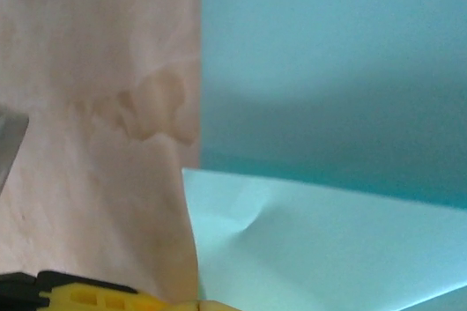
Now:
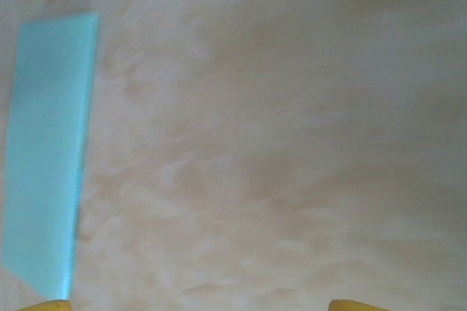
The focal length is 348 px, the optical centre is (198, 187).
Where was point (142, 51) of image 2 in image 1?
out of view
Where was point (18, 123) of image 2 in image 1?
out of view
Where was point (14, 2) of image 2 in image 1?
out of view
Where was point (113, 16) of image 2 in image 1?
out of view
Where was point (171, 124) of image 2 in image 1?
out of view
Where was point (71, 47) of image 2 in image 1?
out of view
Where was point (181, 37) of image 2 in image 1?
out of view
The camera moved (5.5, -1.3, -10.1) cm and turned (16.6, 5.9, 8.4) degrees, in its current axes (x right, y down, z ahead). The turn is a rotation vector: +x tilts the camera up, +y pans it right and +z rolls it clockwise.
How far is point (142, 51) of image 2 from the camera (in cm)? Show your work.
In image 1: out of view, so can't triangulate
Depth by eye ≈ 19.6 cm
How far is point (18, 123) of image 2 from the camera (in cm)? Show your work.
In image 1: out of view, so can't triangulate
Depth by eye ≈ 27.2 cm
